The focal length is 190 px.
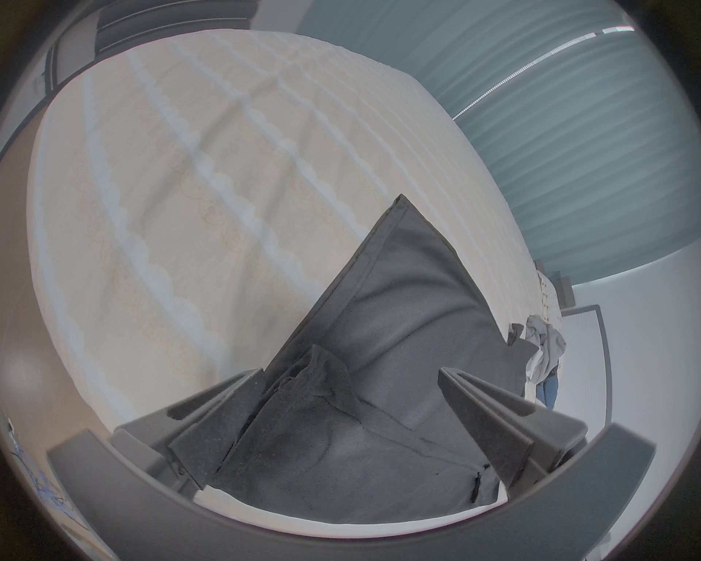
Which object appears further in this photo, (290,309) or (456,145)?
(456,145)

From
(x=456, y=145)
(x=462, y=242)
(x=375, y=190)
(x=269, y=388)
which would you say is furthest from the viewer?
(x=456, y=145)

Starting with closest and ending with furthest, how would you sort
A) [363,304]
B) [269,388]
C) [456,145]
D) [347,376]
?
1. [269,388]
2. [347,376]
3. [363,304]
4. [456,145]

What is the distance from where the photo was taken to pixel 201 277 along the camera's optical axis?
0.101 meters

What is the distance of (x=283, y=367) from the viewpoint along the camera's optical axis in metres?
0.112

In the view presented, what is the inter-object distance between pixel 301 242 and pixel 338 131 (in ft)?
0.545

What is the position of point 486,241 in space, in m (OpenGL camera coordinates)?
(0.330, 0.095, -0.387)

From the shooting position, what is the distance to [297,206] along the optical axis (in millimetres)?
148

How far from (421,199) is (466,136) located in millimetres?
1370

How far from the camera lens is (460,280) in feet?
0.792

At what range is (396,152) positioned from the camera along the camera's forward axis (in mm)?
256

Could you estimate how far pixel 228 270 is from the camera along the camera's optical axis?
11.1cm

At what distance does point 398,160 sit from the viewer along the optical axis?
0.251 meters

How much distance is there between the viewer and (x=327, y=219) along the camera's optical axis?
0.161 meters

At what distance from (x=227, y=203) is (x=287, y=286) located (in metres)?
0.076

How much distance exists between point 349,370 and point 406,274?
107 millimetres

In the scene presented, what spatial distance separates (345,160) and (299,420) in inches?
9.75

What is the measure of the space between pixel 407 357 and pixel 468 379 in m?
0.098

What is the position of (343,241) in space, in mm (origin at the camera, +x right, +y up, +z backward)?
(-5, 34, -165)

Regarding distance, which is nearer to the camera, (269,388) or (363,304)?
(269,388)

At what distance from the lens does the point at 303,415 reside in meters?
0.114

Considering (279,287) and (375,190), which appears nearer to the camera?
(279,287)

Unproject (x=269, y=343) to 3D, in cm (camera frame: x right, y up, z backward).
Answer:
(-5.2, -4.1, -11.5)
